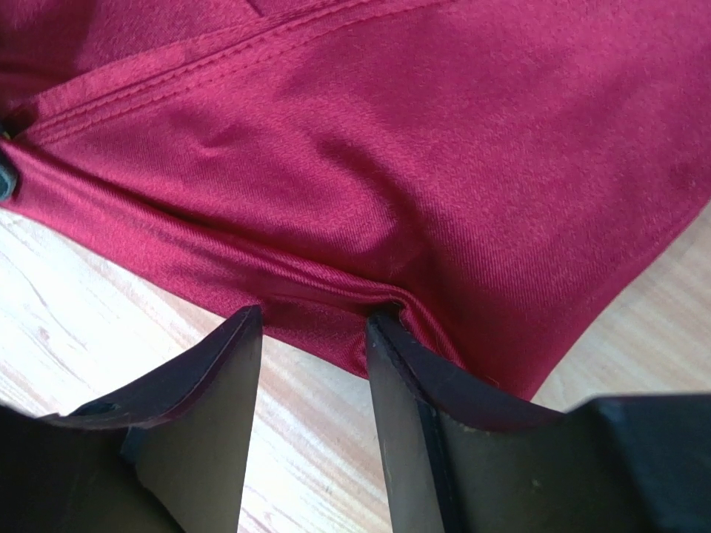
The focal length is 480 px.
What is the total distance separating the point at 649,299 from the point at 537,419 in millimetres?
95

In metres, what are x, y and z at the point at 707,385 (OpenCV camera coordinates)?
(0.102, 0.035, 0.146)

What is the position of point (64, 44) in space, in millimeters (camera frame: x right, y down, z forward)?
(-96, -73, 148)

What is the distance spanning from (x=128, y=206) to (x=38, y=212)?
0.039 meters

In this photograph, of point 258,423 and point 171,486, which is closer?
point 171,486

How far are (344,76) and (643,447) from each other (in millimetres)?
122

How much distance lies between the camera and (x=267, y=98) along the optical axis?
0.457 feet

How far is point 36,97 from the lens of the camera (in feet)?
0.498

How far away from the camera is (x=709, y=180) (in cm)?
12.9

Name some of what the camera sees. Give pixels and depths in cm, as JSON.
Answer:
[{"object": "napkin", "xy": [407, 144], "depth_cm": 13.6}]

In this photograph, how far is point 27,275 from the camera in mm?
178

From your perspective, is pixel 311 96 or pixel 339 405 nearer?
pixel 311 96

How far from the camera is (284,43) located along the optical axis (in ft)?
0.444

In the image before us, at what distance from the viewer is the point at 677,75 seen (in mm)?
122

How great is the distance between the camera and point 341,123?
0.137 metres

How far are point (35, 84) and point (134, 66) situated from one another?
3.8cm

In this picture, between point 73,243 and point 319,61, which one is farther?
point 73,243

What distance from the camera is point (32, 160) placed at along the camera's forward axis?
0.152 meters
